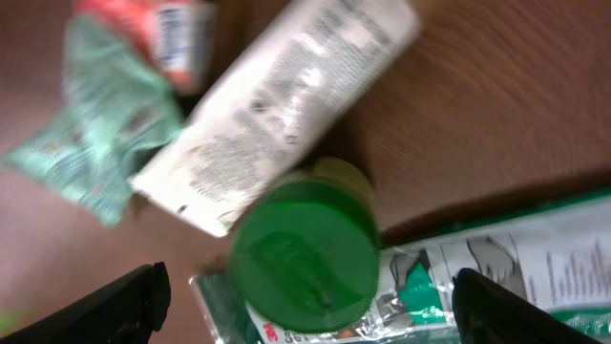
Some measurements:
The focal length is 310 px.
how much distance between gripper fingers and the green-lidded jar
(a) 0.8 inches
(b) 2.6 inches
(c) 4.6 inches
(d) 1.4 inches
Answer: d
